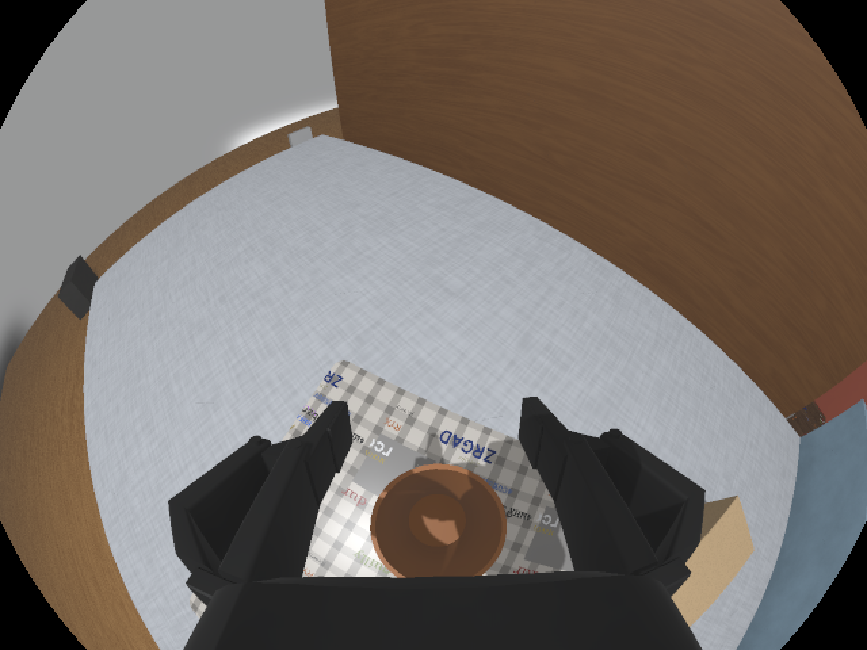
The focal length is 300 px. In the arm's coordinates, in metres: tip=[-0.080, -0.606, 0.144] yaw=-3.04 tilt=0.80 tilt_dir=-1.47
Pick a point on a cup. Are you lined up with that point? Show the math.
Cup: at (438, 523)
Going straight down, the gripper lands at: (435, 467)
Gap right in the picture ≈ 0.002 m
Gap up in the picture ≈ -0.051 m
Picture right, in the arm's axes = (cos(yaw), sin(yaw)) = (cos(-3.04), sin(-3.04)) = (-0.995, -0.101)
Picture up, in the arm's axes = (-sin(yaw), cos(yaw)) = (0.101, -0.995)
Move = gap right × picture right + gap up × picture up = 0.002 × (-0.995, -0.101) + (-0.051) × (0.101, -0.995) = (-0.007, 0.051) m
Target = tip + move = (-0.080, -0.606) + (-0.007, 0.051) = (-0.087, -0.555) m
Length of the move = √((-0.007)² + 0.051²) = 0.051 m
Lined up (within 0.02 m)? 0.051 ≥ 0.02, so no
